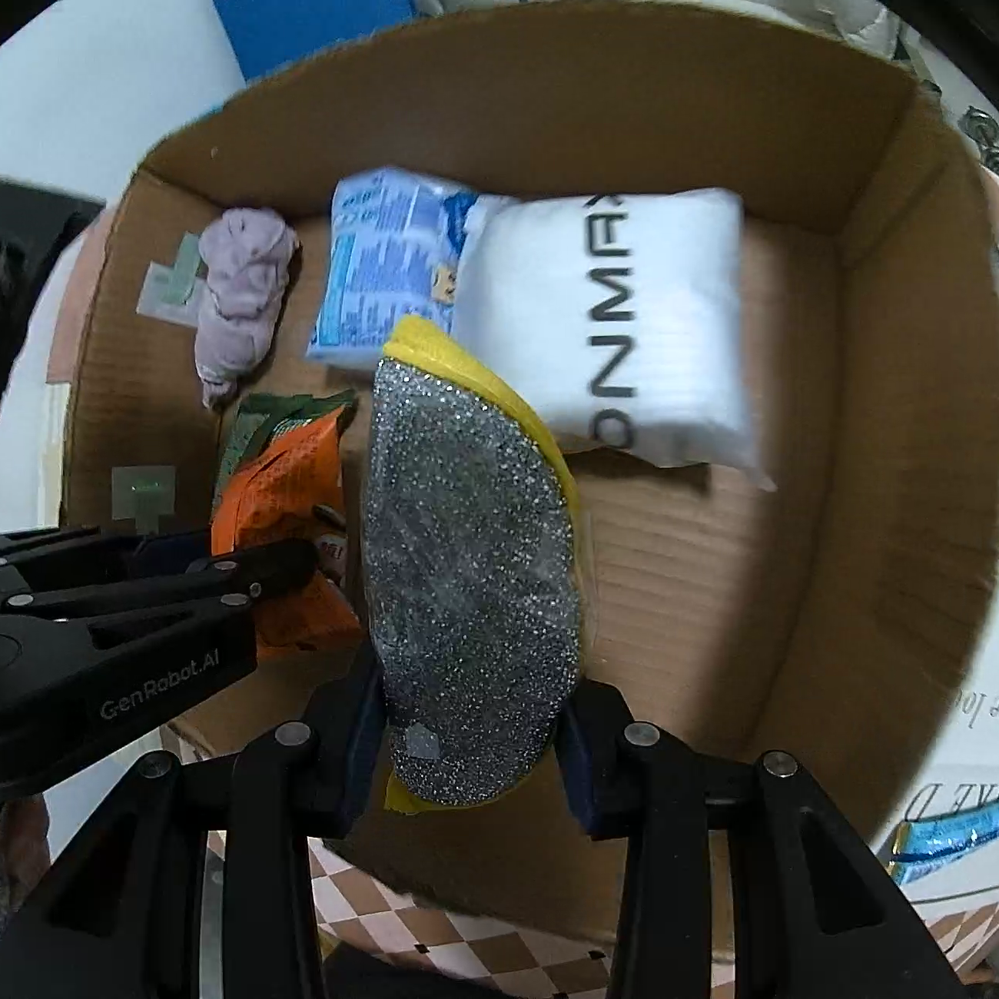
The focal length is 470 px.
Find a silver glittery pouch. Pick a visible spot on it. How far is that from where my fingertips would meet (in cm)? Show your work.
Where the fingertips would meet: at (468, 651), depth ≈ 12.9 cm
Silver glittery pouch: at (466, 515), depth ≈ 8.4 cm
Ahead = object depth − fingertip depth = 8.4 − 12.9 = -4.5 cm
Right of the fingertips ≈ -0.1 cm
Down from the fingertips ≈ -3.8 cm
Total distance = √(ahead² + right² + down²) = √((-4.5)² + (-0.1)² + (-3.8)²) = 5.9 cm
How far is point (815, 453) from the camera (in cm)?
14.0
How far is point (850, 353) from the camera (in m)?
0.122
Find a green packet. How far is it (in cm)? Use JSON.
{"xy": [261, 417], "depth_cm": 20.6}
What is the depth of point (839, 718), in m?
0.093
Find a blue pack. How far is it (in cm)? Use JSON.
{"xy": [398, 224], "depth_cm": 16.0}
